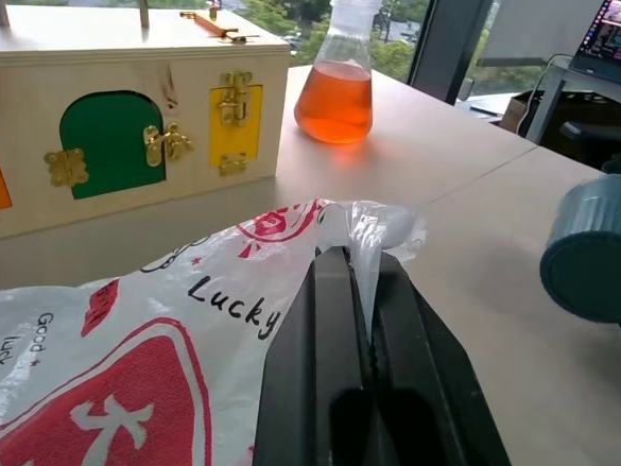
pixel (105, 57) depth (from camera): 0.264 meters
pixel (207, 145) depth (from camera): 0.347 meters
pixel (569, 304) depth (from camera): 0.272 meters
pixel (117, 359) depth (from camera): 0.128 meters
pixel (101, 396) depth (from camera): 0.119 meters
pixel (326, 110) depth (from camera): 0.468 meters
